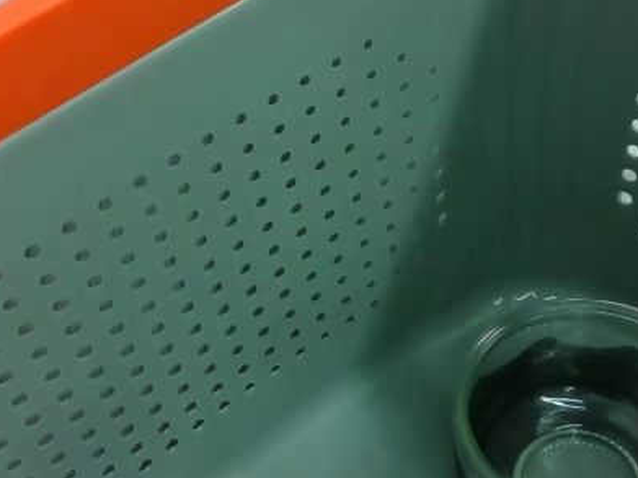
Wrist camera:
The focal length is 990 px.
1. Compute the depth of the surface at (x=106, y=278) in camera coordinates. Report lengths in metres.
0.244 m.
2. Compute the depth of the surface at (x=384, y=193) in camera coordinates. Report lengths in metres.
0.299 m.
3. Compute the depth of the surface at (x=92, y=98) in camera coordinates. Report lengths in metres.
0.212 m.
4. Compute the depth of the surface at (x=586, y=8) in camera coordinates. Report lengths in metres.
0.275 m.
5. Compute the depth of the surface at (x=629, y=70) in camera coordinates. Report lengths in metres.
0.283 m.
